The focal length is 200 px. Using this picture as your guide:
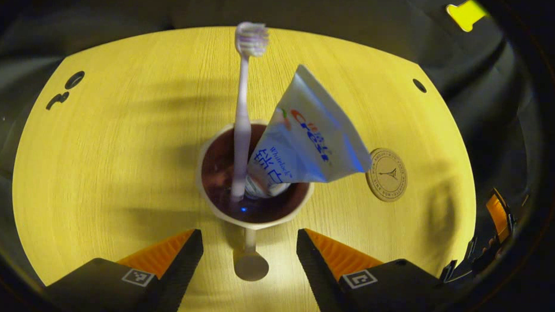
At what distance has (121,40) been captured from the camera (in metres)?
0.24

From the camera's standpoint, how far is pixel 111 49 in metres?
0.23

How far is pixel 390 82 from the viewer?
368 mm

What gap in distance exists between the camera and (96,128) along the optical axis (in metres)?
0.18

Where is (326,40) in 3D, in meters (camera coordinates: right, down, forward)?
(0.130, -0.309, 0.370)

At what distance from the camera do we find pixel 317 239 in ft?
0.42

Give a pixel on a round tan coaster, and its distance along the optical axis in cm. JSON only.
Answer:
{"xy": [387, 174], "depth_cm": 26.4}

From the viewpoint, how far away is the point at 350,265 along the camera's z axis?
90mm

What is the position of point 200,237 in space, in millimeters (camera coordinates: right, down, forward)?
(-61, 77, 135)

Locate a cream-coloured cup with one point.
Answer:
(265, 210)

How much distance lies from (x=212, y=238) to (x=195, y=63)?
0.30 meters

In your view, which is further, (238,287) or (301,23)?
(301,23)

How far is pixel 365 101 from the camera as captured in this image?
31.5 cm

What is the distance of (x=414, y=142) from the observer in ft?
1.02

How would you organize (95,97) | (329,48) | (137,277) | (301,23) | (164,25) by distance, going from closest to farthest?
(137,277) → (95,97) → (164,25) → (301,23) → (329,48)

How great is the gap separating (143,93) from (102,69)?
0.16m

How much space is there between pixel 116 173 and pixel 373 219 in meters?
0.35

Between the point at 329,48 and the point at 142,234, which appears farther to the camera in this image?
the point at 329,48

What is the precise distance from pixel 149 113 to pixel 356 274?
0.29 meters

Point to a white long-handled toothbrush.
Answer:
[241,114]
